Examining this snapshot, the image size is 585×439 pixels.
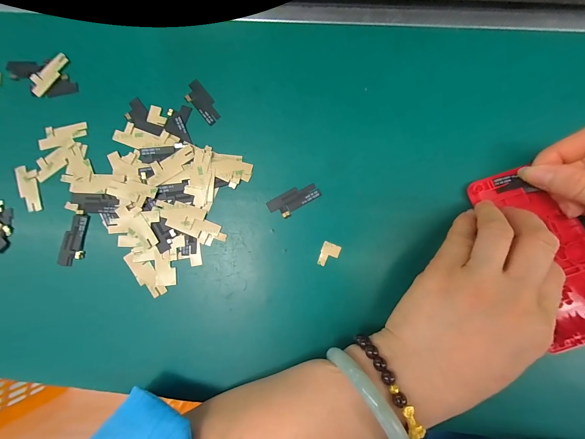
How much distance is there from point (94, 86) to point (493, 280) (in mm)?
321

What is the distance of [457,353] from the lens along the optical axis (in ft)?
0.459

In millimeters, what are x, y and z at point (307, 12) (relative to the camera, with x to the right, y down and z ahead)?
(13, -174, 224)

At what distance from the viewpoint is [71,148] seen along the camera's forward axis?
0.218 metres

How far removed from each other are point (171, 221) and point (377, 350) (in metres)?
0.169

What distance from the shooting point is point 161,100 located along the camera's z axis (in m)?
0.221

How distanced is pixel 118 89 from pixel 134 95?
14 millimetres

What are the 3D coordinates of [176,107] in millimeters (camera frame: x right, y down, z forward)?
(-96, -92, 220)

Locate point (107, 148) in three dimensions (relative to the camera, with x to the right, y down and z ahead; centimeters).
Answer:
(-15.1, -5.8, 21.8)

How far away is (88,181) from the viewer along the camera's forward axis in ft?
0.702

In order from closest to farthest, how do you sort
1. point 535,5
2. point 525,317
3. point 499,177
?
1. point 525,317
2. point 499,177
3. point 535,5

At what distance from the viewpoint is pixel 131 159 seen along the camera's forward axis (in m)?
0.214

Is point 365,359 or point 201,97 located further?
point 201,97

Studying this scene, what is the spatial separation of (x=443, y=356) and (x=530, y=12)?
274 millimetres

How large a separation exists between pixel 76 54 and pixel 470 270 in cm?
34.1

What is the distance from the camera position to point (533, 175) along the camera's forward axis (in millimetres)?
182

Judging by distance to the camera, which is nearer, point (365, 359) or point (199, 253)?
point (365, 359)

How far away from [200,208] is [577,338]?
0.889ft

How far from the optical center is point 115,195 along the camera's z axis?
0.211 meters

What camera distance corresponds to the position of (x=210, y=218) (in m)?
0.208

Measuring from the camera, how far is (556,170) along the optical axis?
172mm

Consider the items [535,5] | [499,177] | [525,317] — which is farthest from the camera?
[535,5]

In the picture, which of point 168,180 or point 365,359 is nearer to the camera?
point 365,359
